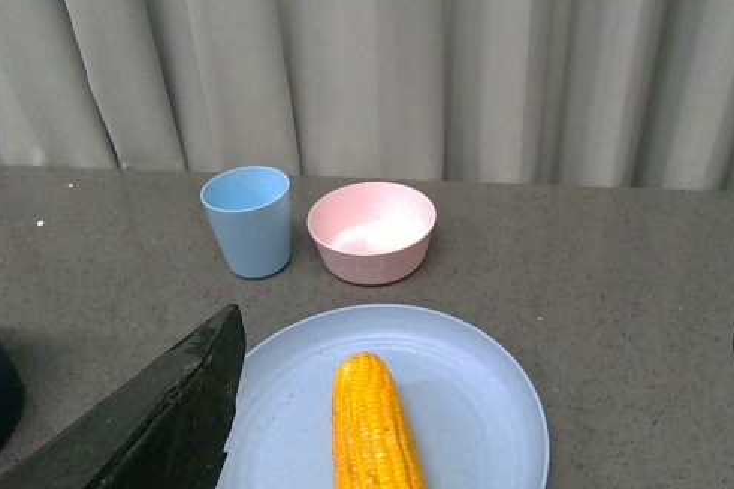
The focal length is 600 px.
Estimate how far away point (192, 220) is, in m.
0.638
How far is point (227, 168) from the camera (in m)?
0.712
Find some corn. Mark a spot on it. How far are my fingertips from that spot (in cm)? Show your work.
Where the fingertips would meet: pixel (475, 319), depth: about 10.0 cm
Corn: pixel (380, 449), depth: about 34.1 cm
Ahead = object depth - fingertip depth = 34.1 - 10.0 = 24.1 cm
Right of the fingertips: about -3.5 cm
Down from the fingertips: about 13.0 cm
Distance = sqrt(ahead^2 + right^2 + down^2) = sqrt(24.1^2 + (-3.5)^2 + 13.0^2) = 27.6 cm
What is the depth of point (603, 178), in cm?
70.5
